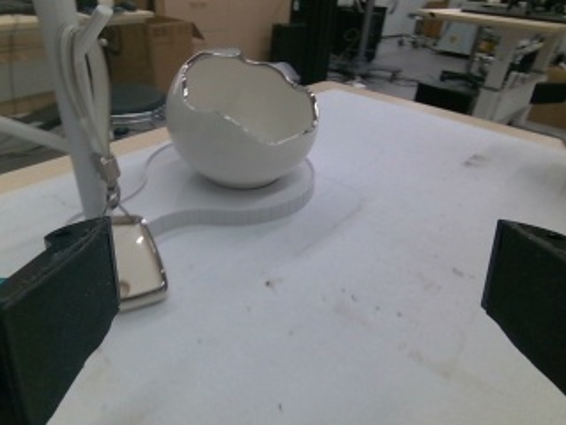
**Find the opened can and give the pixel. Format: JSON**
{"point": null}

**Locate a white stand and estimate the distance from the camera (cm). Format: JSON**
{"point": [84, 162], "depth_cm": 23.8}

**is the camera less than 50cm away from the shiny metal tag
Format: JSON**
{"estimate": true}

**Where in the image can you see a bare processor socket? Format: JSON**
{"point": null}

